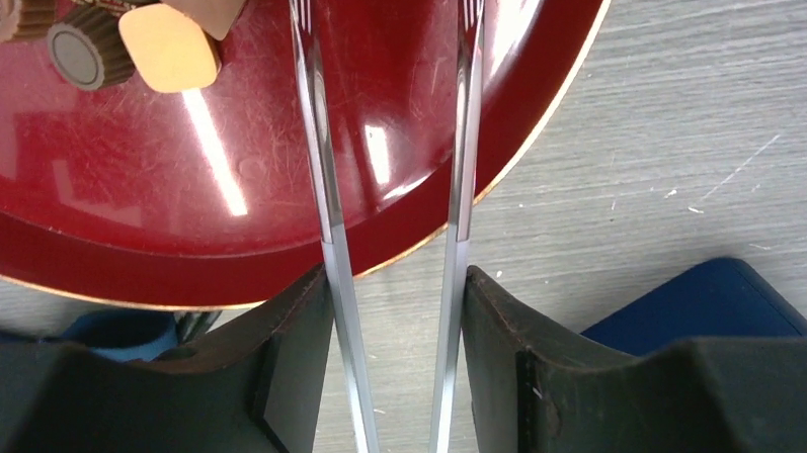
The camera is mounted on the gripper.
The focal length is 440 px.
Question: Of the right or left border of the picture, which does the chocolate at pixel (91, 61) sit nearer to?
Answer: left

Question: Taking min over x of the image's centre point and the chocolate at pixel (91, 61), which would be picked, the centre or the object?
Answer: the object

